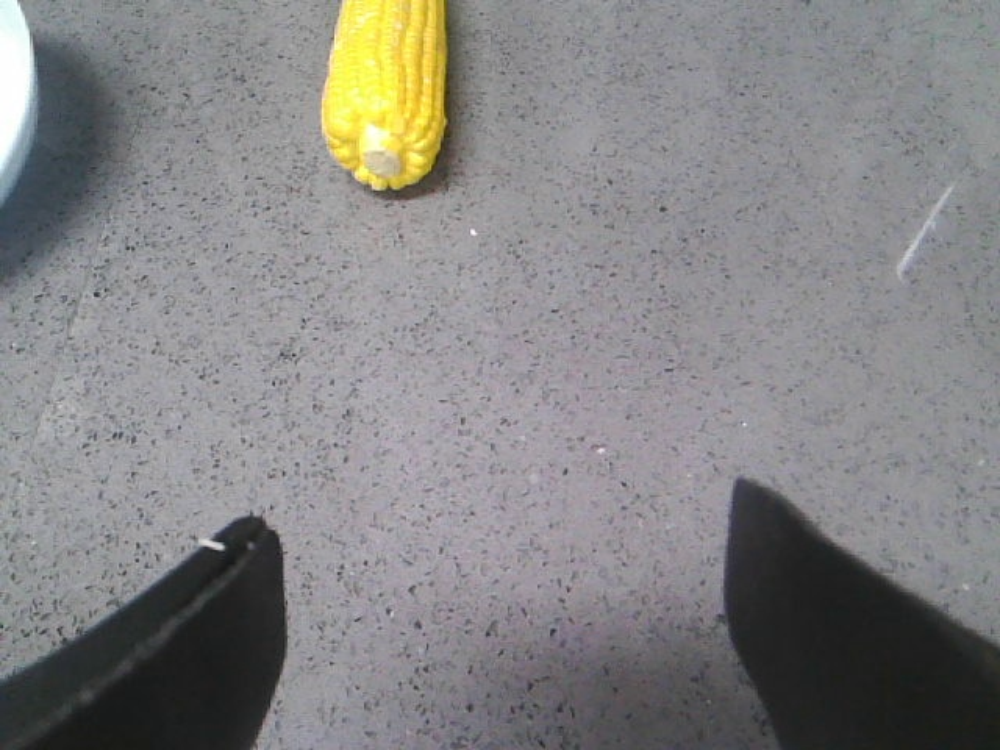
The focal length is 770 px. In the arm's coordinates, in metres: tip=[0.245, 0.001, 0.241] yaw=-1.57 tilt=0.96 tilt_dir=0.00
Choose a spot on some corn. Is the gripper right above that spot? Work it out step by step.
Corn: at (383, 94)
Going straight down, the gripper lands at: (520, 724)
Offset right in the picture ≈ -0.047 m
Offset up in the picture ≈ 0.219 m
Picture right, in the arm's axes = (cos(yaw), sin(yaw)) = (cos(-1.57), sin(-1.57)) = (0.001, -1.000)
Picture up, in the arm's axes = (-sin(yaw), cos(yaw)) = (1.000, 0.001)
Move = offset right * picture right + offset up * picture up = -0.047 * (0.001, -1.000) + 0.219 * (1.000, 0.001) = (0.219, 0.047) m
Target = tip + move = (0.245, 0.001) + (0.219, 0.047) = (0.464, 0.048) m
Distance to move = sqrt(0.219^2 + 0.047^2) = 0.224 m
Lined up (within 0.02 m)? 0.224 >= 0.02, so no
